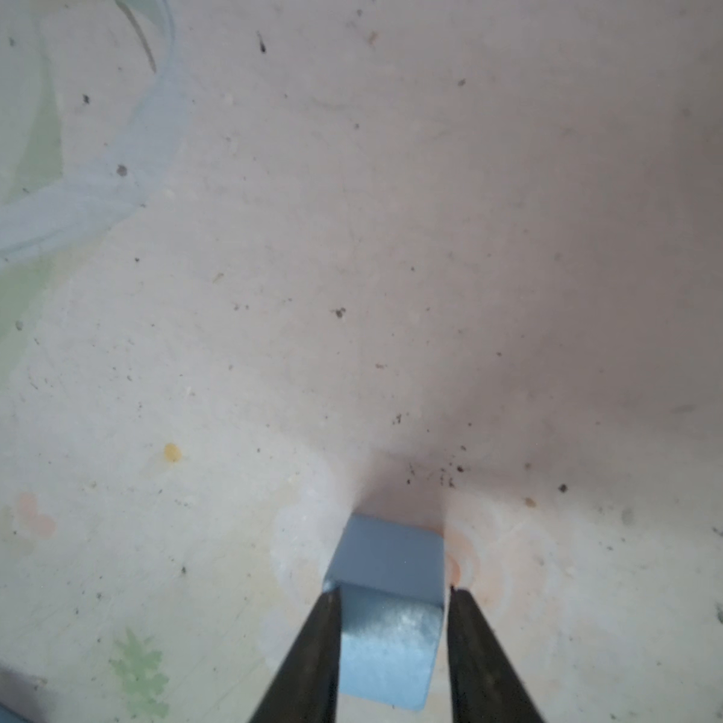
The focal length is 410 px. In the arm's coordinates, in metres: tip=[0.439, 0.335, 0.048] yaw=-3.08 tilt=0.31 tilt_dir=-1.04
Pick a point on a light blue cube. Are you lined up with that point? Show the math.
Light blue cube: pixel (387, 568)
Going straight down, the gripper lands at: (389, 613)
Error right in the picture: about -0.002 m
Error up in the picture: about 0.005 m
Picture right, in the arm's axes = (cos(yaw), sin(yaw)) = (cos(-3.08), sin(-3.08)) = (-0.998, -0.062)
Picture up, in the arm's axes = (-sin(yaw), cos(yaw)) = (0.062, -0.998)
Move = error right * picture right + error up * picture up = -0.002 * (-0.998, -0.062) + 0.005 * (0.062, -0.998) = (0.002, -0.005) m
New position = tip + move = (0.439, 0.335) + (0.002, -0.005) = (0.441, 0.330) m
Length of the move = sqrt(0.002^2 + (-0.005)^2) = 0.005 m
Lined up (within 0.02 m)? 0.005 < 0.02, so yes
